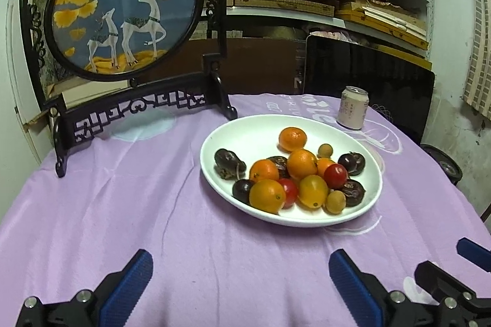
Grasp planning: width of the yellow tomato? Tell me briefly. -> The yellow tomato: about 34 mm.
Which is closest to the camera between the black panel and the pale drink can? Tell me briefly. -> The pale drink can is nearer the lens.
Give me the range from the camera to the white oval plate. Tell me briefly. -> Roughly 360 mm from the viewpoint.
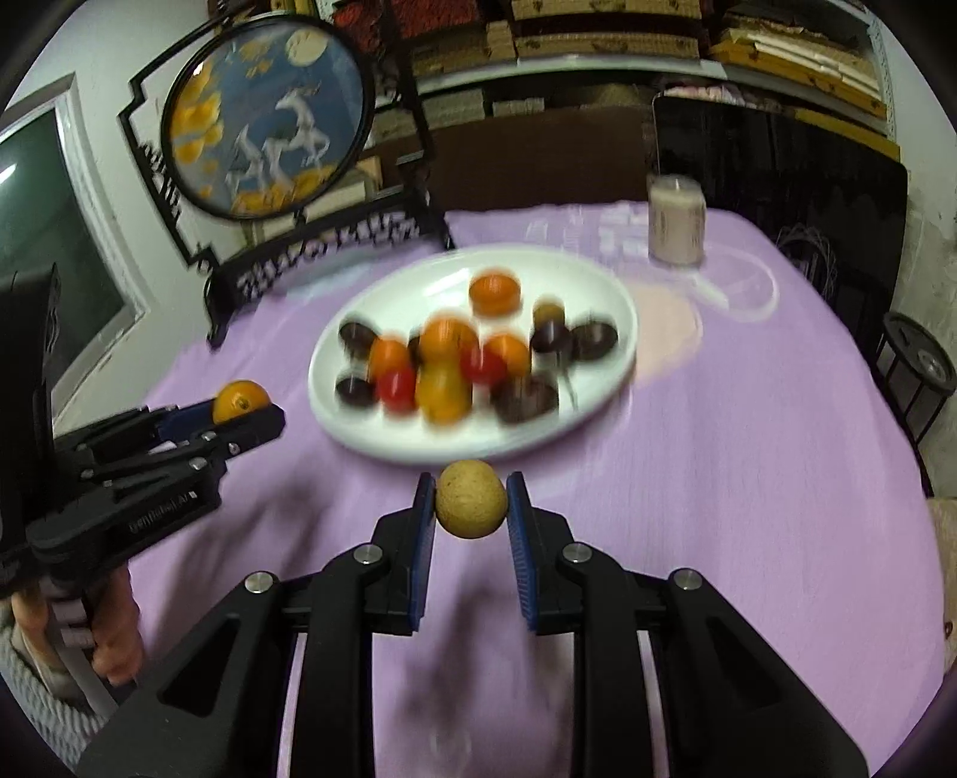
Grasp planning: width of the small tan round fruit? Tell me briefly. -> The small tan round fruit: about 23 mm.
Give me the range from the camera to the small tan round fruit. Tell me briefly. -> Roughly 107 mm from the viewpoint.
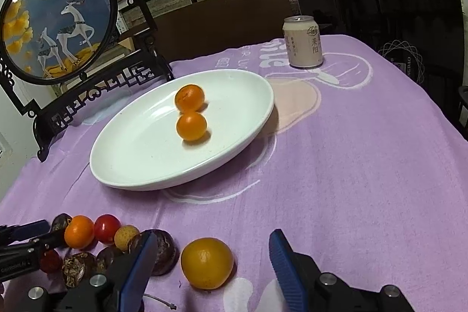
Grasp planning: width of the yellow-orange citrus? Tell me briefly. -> The yellow-orange citrus: about 36 mm.
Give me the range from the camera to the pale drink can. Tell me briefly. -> Roughly 316 mm from the viewpoint.
